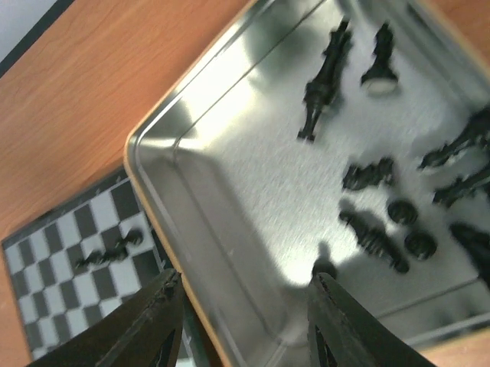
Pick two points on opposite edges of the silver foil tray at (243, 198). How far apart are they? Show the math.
Real size: about 18.9 cm
Edge pixels: (135, 183), (447, 183)
Size in pixels = 447 - 135 = 312 px
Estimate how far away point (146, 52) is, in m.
0.262
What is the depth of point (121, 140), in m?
0.285
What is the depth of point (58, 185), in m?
0.340
